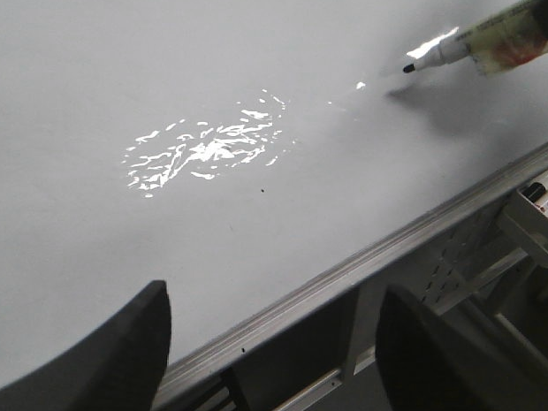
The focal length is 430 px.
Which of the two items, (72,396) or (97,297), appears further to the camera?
(97,297)

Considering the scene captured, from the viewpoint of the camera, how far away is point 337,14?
271 mm

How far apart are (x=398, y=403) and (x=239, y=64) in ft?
0.679

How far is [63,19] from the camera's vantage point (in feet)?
0.723

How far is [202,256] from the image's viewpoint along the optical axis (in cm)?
26.3

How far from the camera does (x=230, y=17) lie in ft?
0.822

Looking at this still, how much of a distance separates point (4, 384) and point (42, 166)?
115 mm

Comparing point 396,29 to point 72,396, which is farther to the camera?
point 396,29

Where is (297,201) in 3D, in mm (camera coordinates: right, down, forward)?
(15, -2, 279)

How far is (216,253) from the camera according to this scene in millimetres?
266

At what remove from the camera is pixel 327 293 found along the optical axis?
0.285 meters

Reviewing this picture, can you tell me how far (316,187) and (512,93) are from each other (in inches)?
6.38

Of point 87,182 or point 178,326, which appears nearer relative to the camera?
point 87,182

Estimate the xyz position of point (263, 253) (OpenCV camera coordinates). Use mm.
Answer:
(-6, 30, 276)

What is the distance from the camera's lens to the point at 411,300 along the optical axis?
0.104 m

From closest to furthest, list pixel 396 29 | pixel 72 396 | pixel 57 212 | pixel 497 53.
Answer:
pixel 72 396 → pixel 57 212 → pixel 497 53 → pixel 396 29

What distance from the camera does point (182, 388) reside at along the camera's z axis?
0.260 m

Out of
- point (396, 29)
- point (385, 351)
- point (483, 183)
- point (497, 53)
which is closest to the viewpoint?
point (385, 351)

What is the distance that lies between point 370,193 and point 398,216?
2.6 cm

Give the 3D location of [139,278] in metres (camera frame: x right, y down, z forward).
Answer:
(-0.076, 0.041, 0.250)

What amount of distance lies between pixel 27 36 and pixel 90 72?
32 mm

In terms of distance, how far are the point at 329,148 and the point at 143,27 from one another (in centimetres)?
13.0

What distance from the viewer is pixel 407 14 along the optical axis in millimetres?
285
